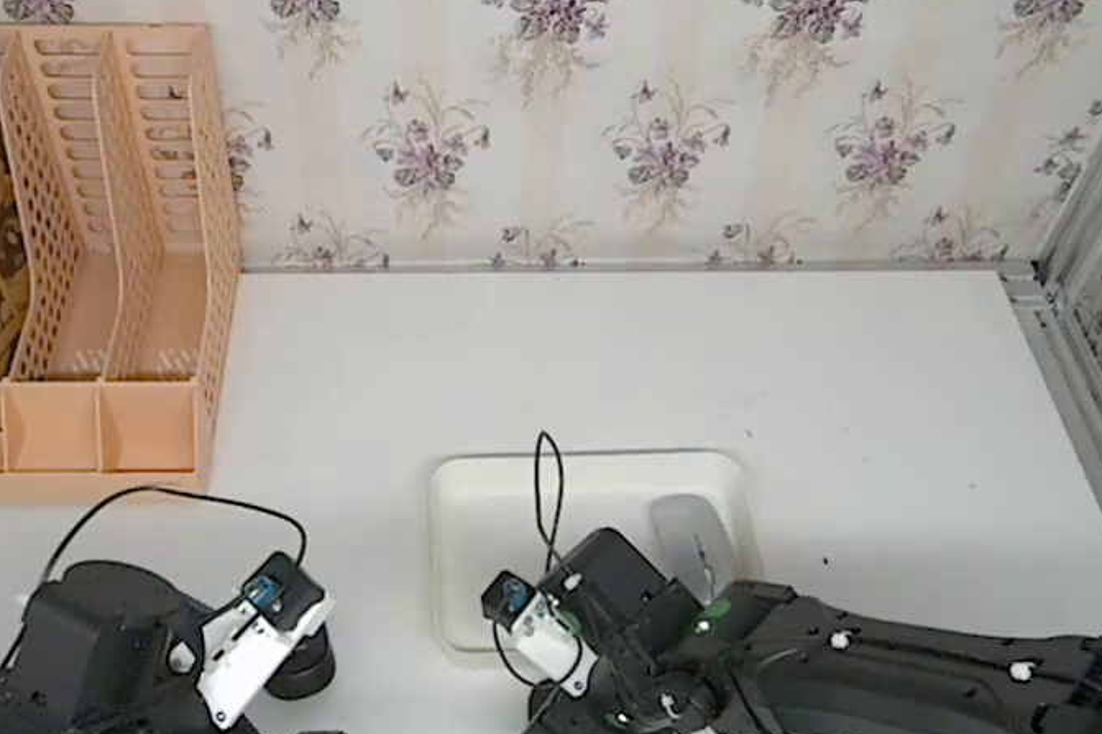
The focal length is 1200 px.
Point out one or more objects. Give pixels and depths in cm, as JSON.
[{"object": "peach desk file organizer", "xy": [5, 258], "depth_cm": 106.6}]
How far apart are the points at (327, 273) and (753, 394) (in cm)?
45.0
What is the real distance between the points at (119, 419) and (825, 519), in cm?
62.1
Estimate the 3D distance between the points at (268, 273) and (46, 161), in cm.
24.8
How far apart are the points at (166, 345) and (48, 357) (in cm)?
11.0
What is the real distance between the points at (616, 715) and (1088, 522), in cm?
53.5
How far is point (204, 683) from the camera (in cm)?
65.6
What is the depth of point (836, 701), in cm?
58.6
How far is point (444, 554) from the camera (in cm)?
101.6
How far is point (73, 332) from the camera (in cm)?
117.8
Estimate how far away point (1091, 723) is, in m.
0.470
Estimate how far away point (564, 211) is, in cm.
122.8
